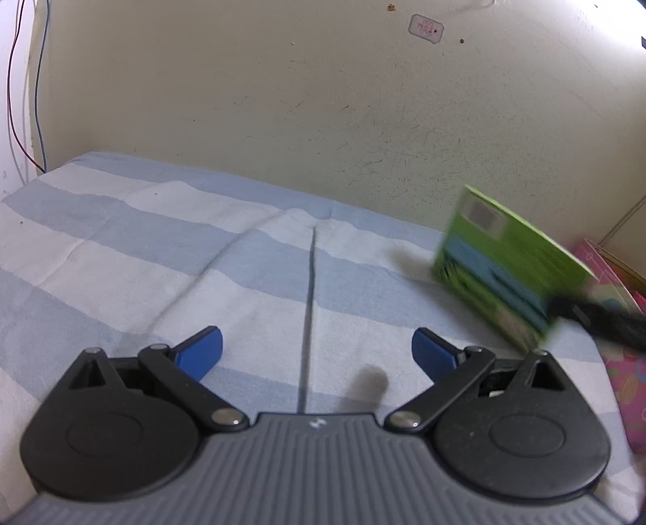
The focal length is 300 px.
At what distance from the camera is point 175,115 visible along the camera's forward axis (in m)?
0.286

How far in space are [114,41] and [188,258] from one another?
30.5 cm

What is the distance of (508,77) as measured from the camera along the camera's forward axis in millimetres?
219

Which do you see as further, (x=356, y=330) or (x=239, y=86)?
(x=239, y=86)

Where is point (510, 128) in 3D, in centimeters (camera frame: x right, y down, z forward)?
(21.0, -14.3, 25.0)

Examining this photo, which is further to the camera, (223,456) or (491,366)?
(491,366)

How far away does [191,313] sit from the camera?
154 millimetres

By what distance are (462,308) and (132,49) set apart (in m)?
0.432

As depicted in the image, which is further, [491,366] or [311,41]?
[311,41]

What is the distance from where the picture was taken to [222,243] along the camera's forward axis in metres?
0.214

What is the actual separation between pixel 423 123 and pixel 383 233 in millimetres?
121

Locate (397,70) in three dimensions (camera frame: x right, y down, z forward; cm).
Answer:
(7.9, -18.4, 24.0)

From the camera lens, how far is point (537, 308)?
6.54 inches

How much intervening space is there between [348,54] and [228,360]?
0.902ft

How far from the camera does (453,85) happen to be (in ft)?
0.782

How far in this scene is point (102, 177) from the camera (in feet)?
0.850

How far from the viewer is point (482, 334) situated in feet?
0.634

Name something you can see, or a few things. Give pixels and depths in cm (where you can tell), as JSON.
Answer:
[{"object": "green carton", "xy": [505, 259], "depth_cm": 18.5}, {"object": "pink box", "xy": [622, 364]}, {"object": "bed", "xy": [162, 259], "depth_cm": 18.6}, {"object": "pale wall", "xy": [283, 101], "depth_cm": 27.2}]
